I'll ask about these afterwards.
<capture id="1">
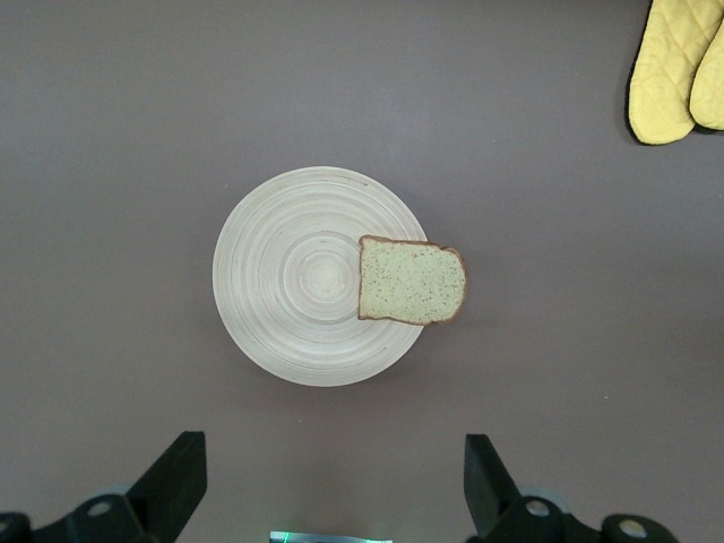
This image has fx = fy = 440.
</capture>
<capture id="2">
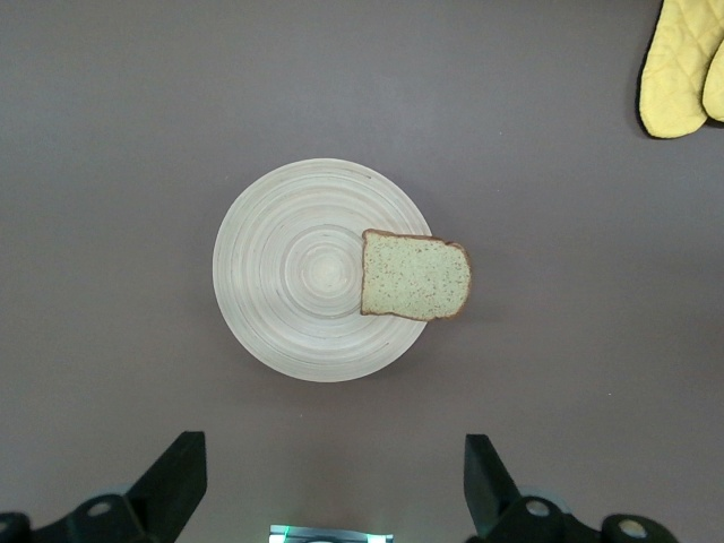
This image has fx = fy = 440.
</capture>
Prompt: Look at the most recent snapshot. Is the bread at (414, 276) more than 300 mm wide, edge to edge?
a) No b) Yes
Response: a

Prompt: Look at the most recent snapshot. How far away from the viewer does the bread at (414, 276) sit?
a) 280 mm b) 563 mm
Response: b

